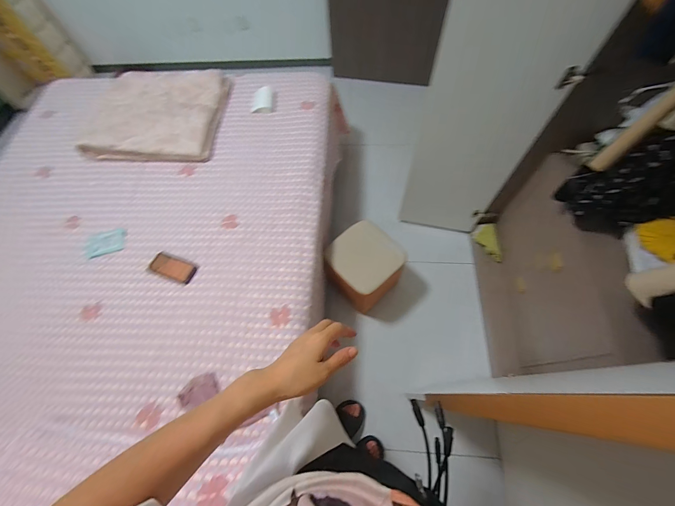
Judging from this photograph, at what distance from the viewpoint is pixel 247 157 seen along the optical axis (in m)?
1.217

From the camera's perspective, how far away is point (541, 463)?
965mm

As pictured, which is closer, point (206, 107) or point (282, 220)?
point (282, 220)

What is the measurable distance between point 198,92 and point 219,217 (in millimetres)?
616

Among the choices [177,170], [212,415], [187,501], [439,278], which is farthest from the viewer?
[439,278]

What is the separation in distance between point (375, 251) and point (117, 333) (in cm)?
95.9

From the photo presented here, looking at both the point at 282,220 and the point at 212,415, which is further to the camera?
the point at 282,220

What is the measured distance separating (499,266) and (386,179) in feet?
3.285

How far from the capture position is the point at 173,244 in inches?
41.90

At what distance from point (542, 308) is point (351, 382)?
0.851m

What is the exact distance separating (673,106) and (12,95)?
117.05 inches

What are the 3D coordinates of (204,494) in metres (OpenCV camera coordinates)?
(-0.297, 0.541, 0.646)

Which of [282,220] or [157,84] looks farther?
[157,84]

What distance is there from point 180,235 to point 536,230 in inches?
53.01

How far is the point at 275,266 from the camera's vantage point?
3.302 feet

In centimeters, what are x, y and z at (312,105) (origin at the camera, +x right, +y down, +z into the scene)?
(-11.2, -65.7, 129.0)

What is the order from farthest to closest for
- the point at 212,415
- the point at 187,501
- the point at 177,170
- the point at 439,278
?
the point at 439,278, the point at 177,170, the point at 187,501, the point at 212,415

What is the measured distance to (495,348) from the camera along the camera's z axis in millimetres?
1254

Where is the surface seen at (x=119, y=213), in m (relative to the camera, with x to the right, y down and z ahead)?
(-0.829, -0.149, 1.102)

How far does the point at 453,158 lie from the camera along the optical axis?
4.344 feet

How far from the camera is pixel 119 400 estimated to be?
831mm

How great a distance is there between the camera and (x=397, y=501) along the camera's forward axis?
35.1 cm

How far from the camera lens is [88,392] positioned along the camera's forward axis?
0.851m
